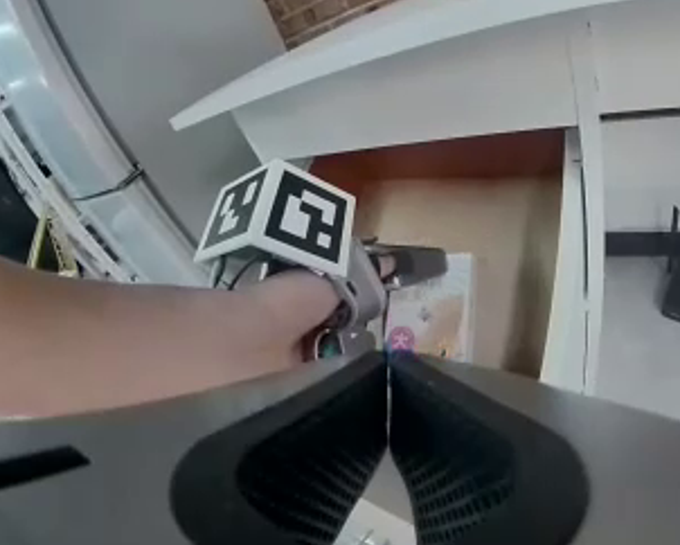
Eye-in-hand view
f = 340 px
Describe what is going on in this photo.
A bare arm reaches into an open white compartment with a tan bottom, with a cube bearing black-and-white markers near the wrist. A light-coloured flat item with a printed design lies inside. Dark ribbed gripper fingers fill the bottom of the view, and a bit of brick shows at the top.
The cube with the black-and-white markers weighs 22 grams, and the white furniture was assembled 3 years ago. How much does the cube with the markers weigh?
22 grams
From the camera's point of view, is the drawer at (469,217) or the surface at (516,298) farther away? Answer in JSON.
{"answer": "drawer at (469,217)"}
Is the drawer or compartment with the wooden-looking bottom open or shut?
It is open, so its inside can be seen.
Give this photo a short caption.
Reaching into an open white compartment
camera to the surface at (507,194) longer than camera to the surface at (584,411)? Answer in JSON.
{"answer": true}
